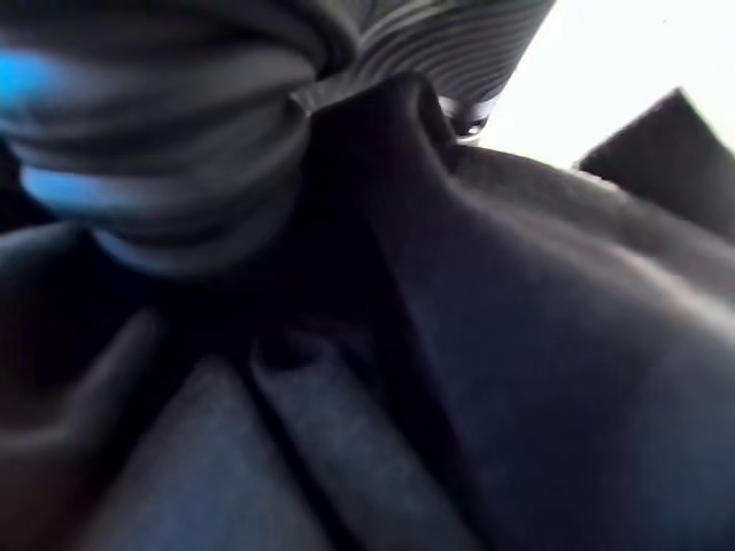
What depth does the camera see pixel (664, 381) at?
Approx. 4.6 centimeters
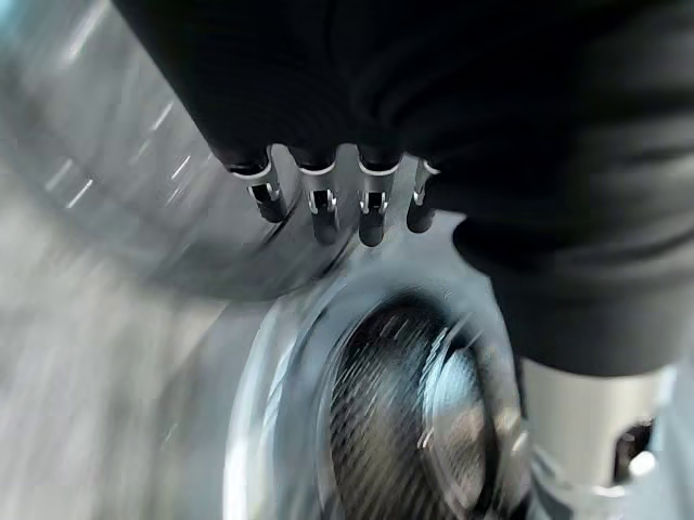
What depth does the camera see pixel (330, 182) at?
Approx. 15.8 centimeters
